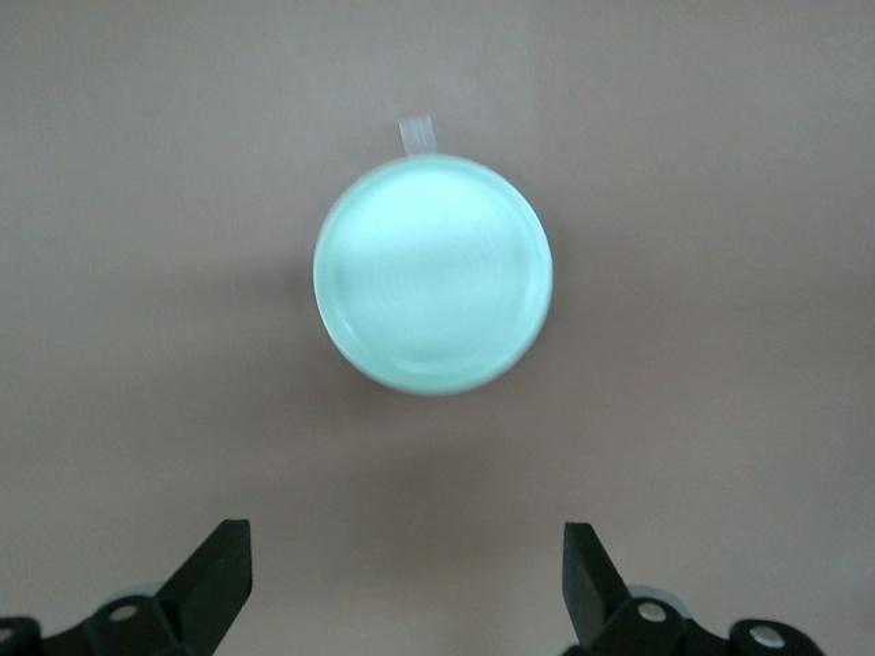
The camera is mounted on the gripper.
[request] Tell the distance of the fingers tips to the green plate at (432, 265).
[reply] 27.8 cm.
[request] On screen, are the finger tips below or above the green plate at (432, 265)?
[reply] Below.
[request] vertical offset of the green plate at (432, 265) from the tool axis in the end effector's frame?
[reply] 9.3 cm up.
